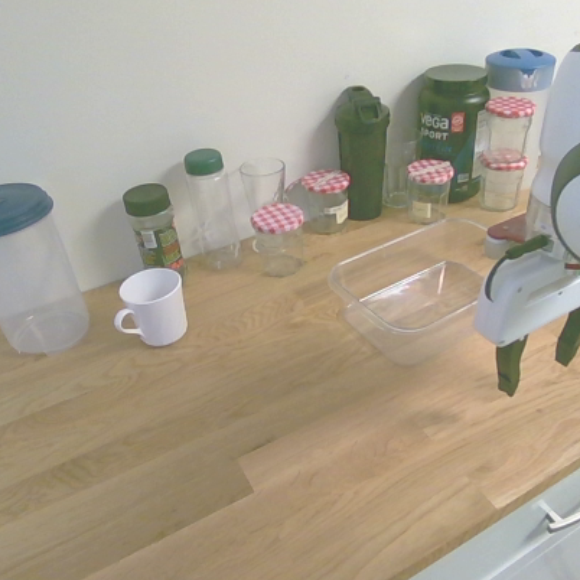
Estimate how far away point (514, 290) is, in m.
0.491
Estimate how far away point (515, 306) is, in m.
0.503
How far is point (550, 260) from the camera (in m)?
0.504
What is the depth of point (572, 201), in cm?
36.8
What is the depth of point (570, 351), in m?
0.629
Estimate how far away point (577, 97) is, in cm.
43.0
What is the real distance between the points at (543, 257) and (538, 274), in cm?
2.1
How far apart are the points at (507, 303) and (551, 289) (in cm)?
6.2
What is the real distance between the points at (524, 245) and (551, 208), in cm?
3.9
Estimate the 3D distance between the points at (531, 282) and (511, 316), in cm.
3.6
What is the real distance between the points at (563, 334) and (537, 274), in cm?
16.7
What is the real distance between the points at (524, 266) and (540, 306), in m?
0.051
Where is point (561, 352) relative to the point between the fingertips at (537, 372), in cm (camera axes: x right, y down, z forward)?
3.3, -2.1, 1.3
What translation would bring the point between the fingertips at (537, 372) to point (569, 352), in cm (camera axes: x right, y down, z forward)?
3.7, -2.2, 0.4
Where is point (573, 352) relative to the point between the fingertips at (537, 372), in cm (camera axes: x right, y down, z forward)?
3.9, -2.3, -0.2
